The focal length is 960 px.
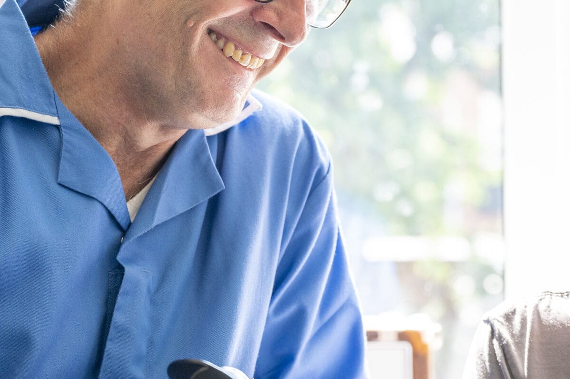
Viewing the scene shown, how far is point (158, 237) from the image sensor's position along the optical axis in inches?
51.8

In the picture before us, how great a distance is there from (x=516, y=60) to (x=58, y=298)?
1.60m

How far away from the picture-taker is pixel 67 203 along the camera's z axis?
49.3 inches

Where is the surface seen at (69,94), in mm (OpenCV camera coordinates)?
(-285, -127, 1322)

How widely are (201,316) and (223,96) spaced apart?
0.30m

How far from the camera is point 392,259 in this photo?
258 cm

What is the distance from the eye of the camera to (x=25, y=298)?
47.6 inches

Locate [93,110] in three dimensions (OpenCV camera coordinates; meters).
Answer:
(-0.25, -0.11, 1.32)

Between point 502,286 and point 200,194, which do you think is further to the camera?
point 502,286

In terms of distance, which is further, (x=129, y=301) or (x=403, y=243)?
(x=403, y=243)

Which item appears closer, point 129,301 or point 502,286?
point 129,301

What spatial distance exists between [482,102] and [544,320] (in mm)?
1261

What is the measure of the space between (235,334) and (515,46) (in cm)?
143

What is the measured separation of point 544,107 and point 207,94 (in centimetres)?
143

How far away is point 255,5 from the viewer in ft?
4.16

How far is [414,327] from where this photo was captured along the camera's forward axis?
2207mm

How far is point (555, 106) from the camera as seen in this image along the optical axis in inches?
96.4

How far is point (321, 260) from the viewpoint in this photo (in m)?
1.50

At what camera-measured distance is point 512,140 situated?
248 centimetres

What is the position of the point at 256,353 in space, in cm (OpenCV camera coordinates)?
(-4, 24, 141)

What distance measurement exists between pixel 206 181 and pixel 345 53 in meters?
1.28
